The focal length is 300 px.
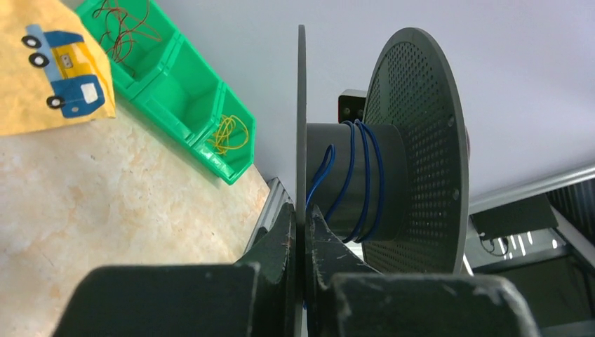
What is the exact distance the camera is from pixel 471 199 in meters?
0.841

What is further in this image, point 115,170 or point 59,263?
point 115,170

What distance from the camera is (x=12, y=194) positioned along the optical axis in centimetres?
30.5

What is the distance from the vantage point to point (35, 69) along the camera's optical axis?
347mm

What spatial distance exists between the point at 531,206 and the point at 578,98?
36.3 cm

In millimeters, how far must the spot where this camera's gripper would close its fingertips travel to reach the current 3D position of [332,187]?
32

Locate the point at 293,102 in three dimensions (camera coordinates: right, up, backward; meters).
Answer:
(-0.022, 0.171, -0.787)

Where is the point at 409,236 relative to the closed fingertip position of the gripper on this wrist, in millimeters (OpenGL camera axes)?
(57, -17, -12)

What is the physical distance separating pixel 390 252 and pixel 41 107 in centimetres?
40.1

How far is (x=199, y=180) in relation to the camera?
0.577 meters

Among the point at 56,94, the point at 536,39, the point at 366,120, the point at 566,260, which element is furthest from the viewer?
the point at 566,260

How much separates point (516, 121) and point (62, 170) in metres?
0.891

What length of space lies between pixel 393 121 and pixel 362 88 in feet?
1.941

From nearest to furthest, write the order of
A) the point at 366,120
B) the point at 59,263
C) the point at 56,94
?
the point at 366,120
the point at 59,263
the point at 56,94

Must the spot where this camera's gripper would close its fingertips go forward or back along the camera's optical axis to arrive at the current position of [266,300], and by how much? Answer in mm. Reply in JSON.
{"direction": "back", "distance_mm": 109}

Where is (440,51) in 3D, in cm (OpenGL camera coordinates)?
(6.6, 5.6, -14.4)

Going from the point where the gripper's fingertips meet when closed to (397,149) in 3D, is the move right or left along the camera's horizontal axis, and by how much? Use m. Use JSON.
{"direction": "right", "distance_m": 0.055}

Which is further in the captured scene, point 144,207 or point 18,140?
point 144,207

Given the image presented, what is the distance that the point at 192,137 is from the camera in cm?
53.5

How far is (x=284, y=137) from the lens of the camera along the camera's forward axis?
0.837 m

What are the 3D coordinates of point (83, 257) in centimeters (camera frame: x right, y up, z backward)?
(-25.0, -10.1, -34.2)

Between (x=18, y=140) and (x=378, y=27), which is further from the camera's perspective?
(x=378, y=27)

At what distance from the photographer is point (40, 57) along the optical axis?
352 mm

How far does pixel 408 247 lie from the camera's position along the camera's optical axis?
0.161 metres

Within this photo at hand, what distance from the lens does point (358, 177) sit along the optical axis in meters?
0.175

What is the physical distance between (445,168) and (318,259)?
3.26 inches

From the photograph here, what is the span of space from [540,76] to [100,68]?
2.777ft
